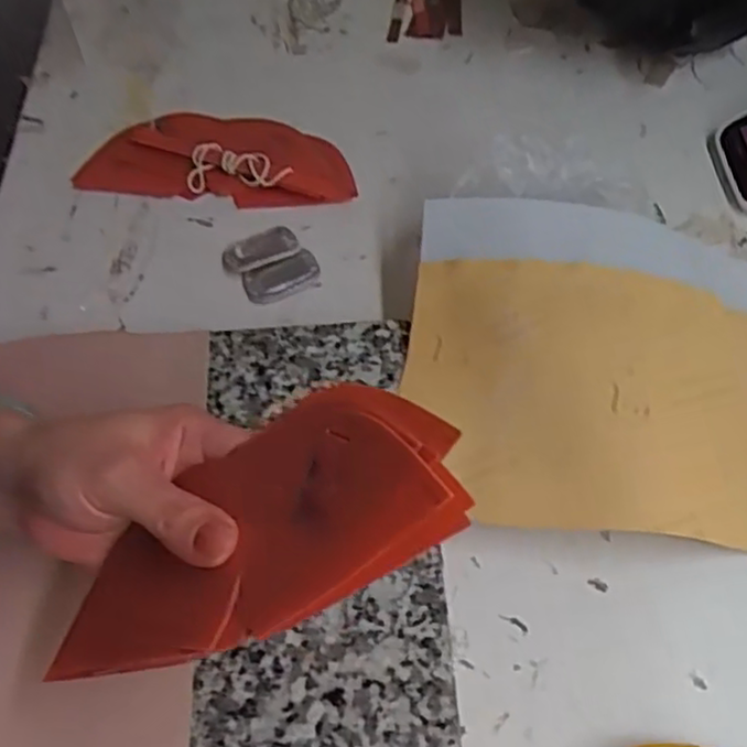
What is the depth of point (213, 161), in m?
0.552
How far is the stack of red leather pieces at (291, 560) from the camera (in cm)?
28.8
